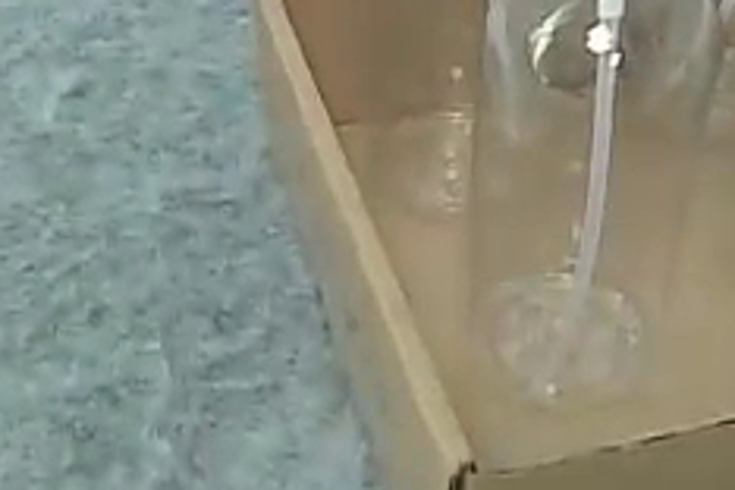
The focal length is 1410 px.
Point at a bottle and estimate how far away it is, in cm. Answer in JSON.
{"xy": [604, 26], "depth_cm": 23.5}
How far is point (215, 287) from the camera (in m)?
0.333
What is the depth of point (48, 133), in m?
0.381
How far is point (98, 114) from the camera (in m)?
0.384
